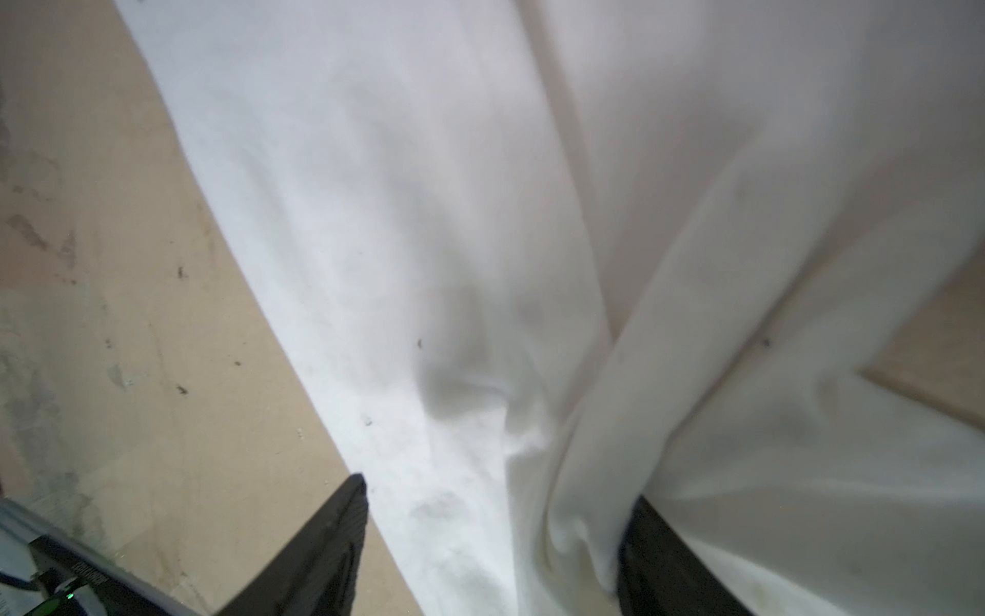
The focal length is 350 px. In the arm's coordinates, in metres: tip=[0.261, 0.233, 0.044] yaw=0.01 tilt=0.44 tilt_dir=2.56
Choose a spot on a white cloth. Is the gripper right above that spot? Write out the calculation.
White cloth: at (497, 185)
Spot straight below the gripper: (510, 447)
Gap right in the image ≈ -0.001 m
Gap up in the image ≈ 0.078 m
Image right, in the arm's axes = (cos(yaw), sin(yaw)) = (cos(0.01), sin(0.01)) = (1.000, 0.010)
Image up, in the arm's axes = (-sin(yaw), cos(yaw)) = (-0.010, 1.000)
Move = gap right · image right + gap up · image up = -0.001 · (1.000, 0.010) + 0.078 · (-0.010, 1.000) = (-0.002, 0.078) m
Goal = tip + move = (0.261, 0.233) + (-0.002, 0.078) = (0.259, 0.311) m
Distance to move = √((-0.002)² + 0.078²) = 0.078 m
Lined up (within 0.02 m)? 0.078 ≥ 0.02, so no
